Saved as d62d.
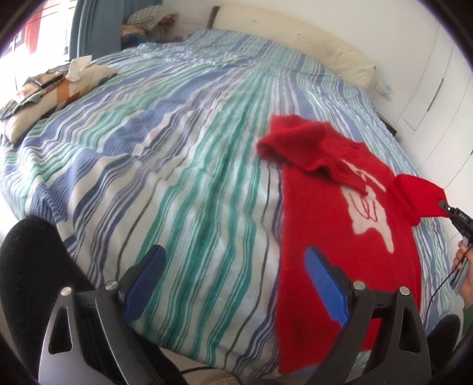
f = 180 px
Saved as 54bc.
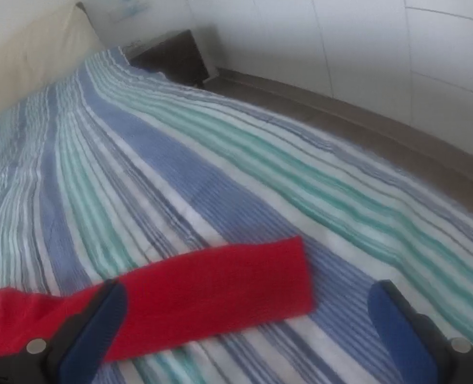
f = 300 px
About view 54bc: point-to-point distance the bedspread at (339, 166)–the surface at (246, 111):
18.0 centimetres
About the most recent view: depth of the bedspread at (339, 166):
29.7 centimetres
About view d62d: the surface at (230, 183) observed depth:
20.6 centimetres
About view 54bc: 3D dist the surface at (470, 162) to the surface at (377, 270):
84.7 centimetres
